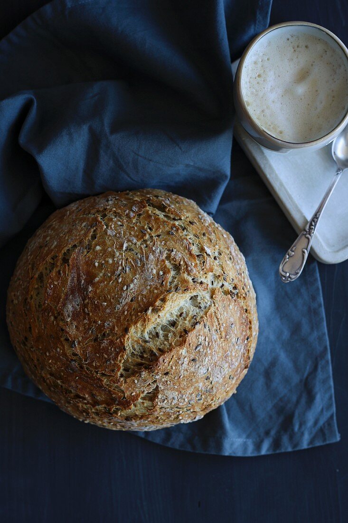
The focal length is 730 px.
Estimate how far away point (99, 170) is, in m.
0.579
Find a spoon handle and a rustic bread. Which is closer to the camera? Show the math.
Spoon handle: pixel (304, 240), depth ≈ 60.4 cm
Rustic bread: pixel (132, 310), depth ≈ 51.8 cm
Depths: 51.8 < 60.4
Closer to the camera: rustic bread
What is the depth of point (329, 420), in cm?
62.9
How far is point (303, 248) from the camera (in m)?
0.605
